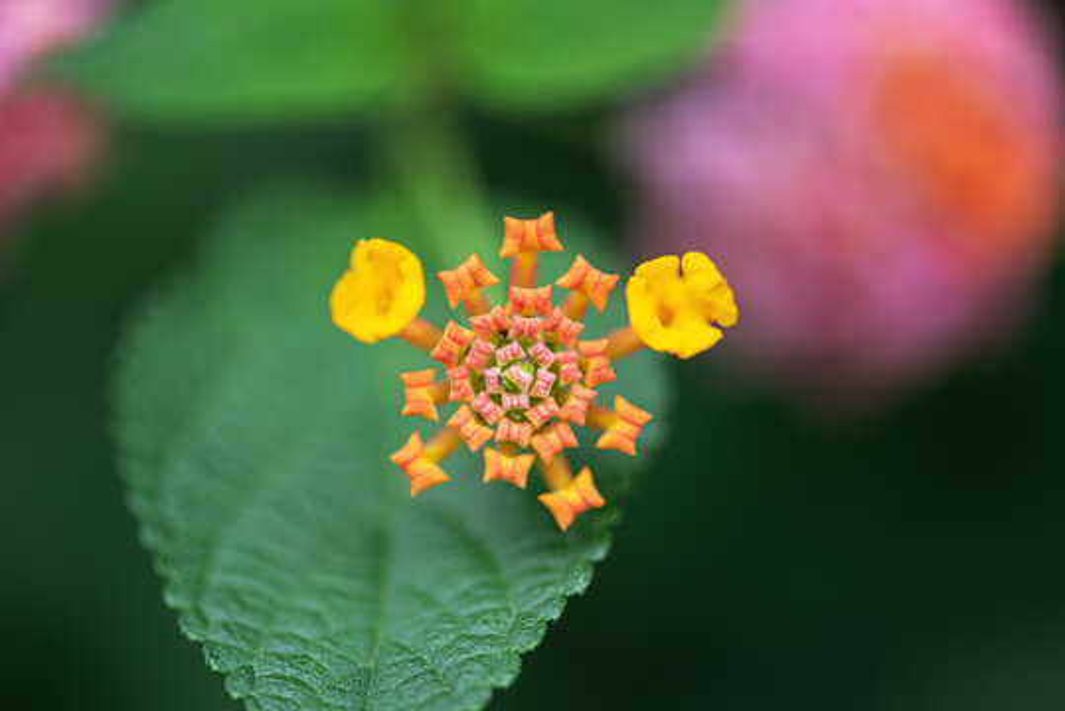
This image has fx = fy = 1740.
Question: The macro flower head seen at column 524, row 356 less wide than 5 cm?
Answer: yep

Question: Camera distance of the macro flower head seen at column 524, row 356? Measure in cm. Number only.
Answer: 11.4

